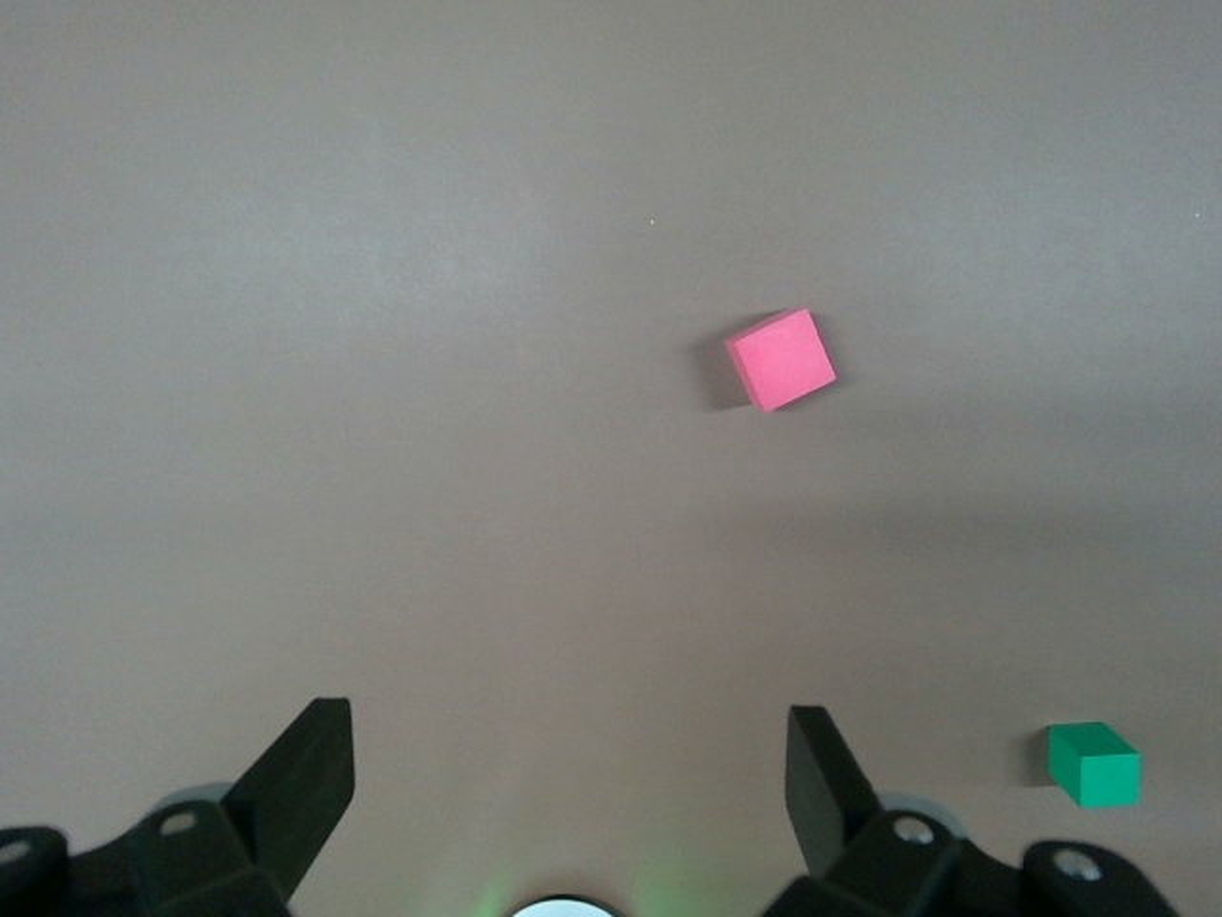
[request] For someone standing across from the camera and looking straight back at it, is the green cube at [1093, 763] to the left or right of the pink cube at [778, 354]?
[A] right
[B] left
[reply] B
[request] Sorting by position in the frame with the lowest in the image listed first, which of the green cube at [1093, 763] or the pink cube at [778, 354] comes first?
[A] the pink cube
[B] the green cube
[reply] B
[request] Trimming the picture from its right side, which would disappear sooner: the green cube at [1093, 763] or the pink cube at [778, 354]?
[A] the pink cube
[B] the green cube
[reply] B
